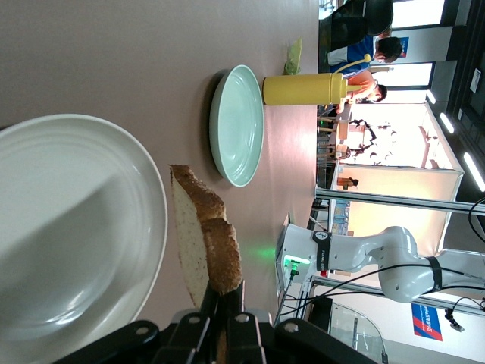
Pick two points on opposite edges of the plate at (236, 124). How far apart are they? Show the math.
Physical size ≈ 19.4 cm
Edge pixels: (236, 66), (236, 186)
Size in the image = 186 - 66 = 120 px
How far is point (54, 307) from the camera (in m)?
0.21
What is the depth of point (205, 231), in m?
0.15
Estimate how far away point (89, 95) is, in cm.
24.4
